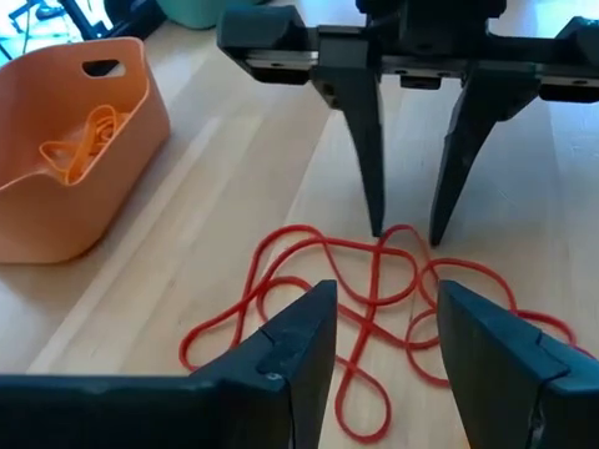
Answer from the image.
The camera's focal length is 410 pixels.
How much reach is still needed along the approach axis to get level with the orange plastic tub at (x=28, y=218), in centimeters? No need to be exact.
About 8 centimeters
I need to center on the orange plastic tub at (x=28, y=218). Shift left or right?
Left
